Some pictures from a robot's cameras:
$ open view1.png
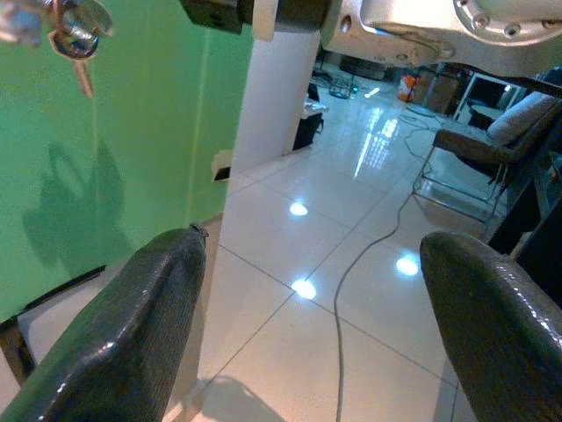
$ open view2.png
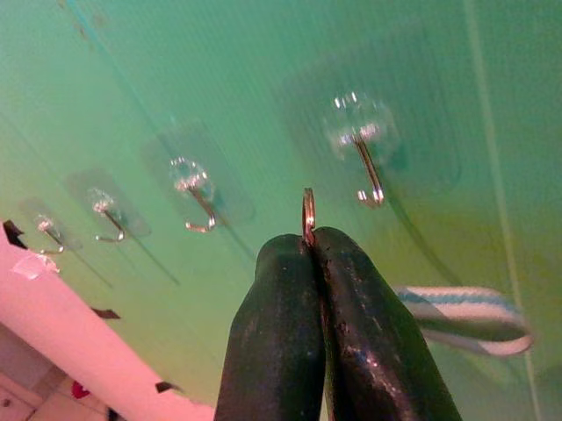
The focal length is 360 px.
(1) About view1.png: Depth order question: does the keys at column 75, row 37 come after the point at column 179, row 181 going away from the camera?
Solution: no
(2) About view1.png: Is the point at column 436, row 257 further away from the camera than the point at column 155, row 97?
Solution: no
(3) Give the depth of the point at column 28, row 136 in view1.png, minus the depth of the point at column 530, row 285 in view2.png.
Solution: 10.5cm
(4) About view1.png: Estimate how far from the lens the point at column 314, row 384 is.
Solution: 87.5cm
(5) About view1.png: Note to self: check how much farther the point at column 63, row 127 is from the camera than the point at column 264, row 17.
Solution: 8.1cm
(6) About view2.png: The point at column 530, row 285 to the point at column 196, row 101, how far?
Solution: 14.9cm
